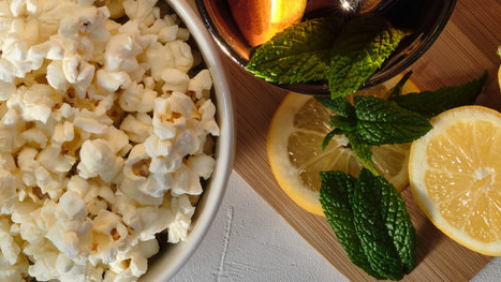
**Question:** Which is nearest the camera out of the mint sprig at pixel (327, 53) and the lemon slice at pixel (337, 156)? Use a full sentence.
**Answer:** Of the mint sprig at pixel (327, 53) and the lemon slice at pixel (337, 156), nearest the camera position is the mint sprig.

**Question:** What is the Euclidean distance between the mint sprig at pixel (327, 53) and the lemon slice at pixel (337, 156)? Report lengths in inches. Use a full sentence.
**Answer:** The actual distance between the mint sprig at pixel (327, 53) and the lemon slice at pixel (337, 156) is close to 2.8 inches.

**Question:** Tell me the distance between pixel (446, 206) and the mint leaf at pixel (297, 53). Report lengths in inches. Use a full sentence.
**Answer:** The vector from pixel (446, 206) to the mint leaf at pixel (297, 53) has a length of 4.2 inches.

**Question:** the mint leaf at pixel (297, 53) vs pixel (446, 206), which is further away
Use a full sentence.
**Answer:** Between pixel (446, 206) and the mint leaf at pixel (297, 53), the one that lies farther from the camera is pixel (446, 206).

**Question:** What's the z-distance of pixel (377, 40) from the camera? Report lengths in inches. Tell me briefly.
**Answer:** The distance between the lens and pixel (377, 40) is 13.1 inches.

**Question:** What depth does the camera see pixel (46, 19) at? Report lengths in inches. Tell me briefly.
**Answer:** The z-distance from the camera to pixel (46, 19) is 12.9 inches.

**Question:** Estimate the camera's range to pixel (297, 15). Report lengths in inches. Tell me briefly.
**Answer:** Pixel (297, 15) is at a depth of 13.3 inches.

